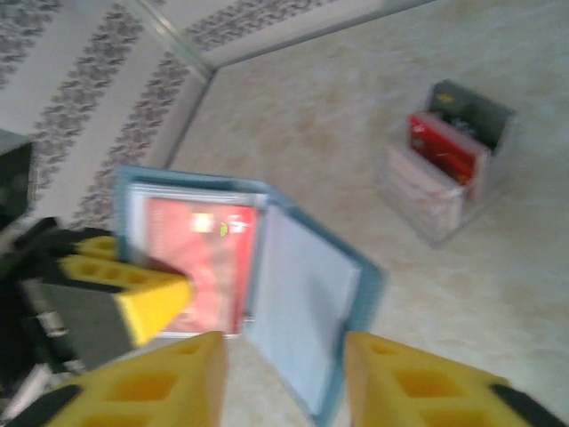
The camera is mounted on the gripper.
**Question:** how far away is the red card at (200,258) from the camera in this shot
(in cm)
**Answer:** It's 18.9 centimeters away.

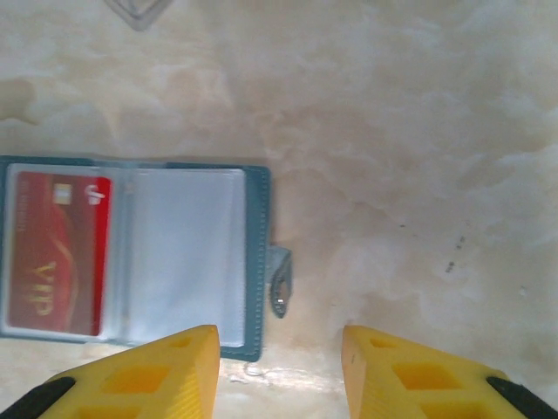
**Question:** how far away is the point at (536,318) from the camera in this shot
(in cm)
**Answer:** It's 17.9 centimeters away.

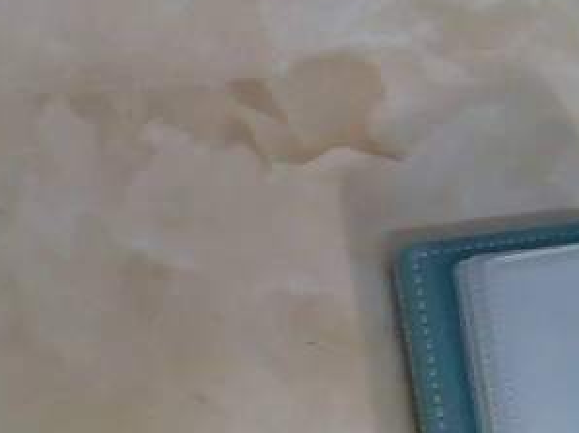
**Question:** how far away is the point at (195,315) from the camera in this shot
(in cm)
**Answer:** It's 16.1 centimeters away.

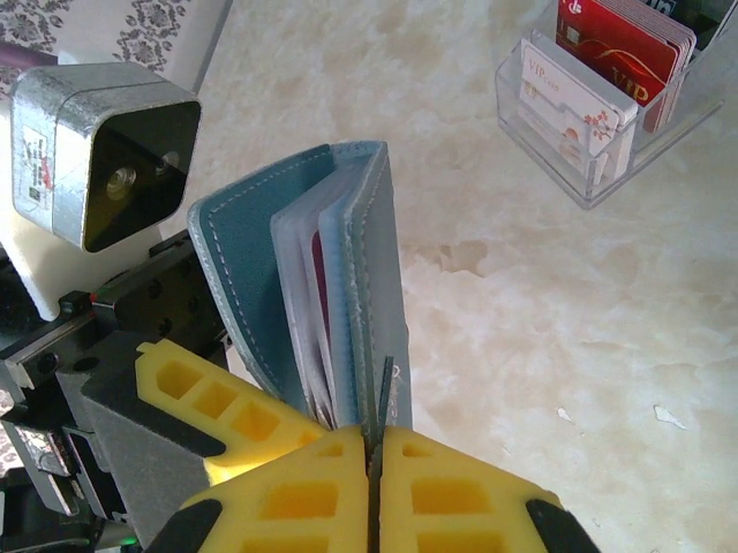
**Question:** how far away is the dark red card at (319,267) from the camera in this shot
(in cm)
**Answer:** It's 9.3 centimeters away.

